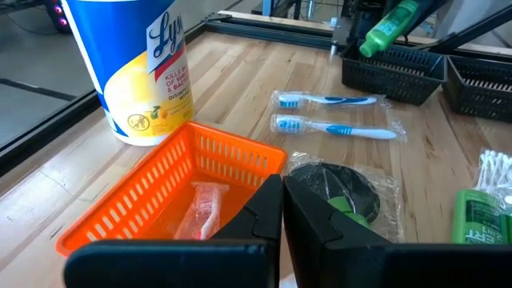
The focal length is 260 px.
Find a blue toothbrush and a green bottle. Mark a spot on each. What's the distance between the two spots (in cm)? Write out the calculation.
Blue toothbrush: pixel (292, 124), depth ≈ 34.7 cm
Green bottle: pixel (388, 29), depth ≈ 37.0 cm
Difference in the image plane ≈ 19.9 cm
Depth difference = 37.0 − 34.7 = 2.3 cm
Straight-line distance = √(difference in the image plane² + depth difference²) = √(19.9² + 2.3²) = 20.0 cm
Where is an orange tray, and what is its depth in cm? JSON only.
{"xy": [203, 154], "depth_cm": 27.5}
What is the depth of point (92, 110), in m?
0.36
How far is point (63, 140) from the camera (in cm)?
32.0
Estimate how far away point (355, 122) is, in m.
0.37
